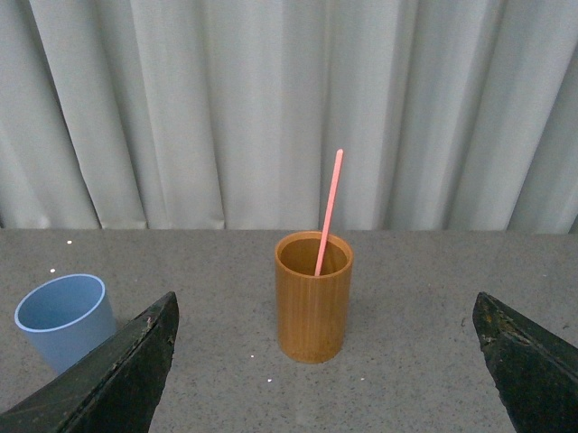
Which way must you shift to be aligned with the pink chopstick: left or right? right
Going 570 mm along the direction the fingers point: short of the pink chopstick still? No.
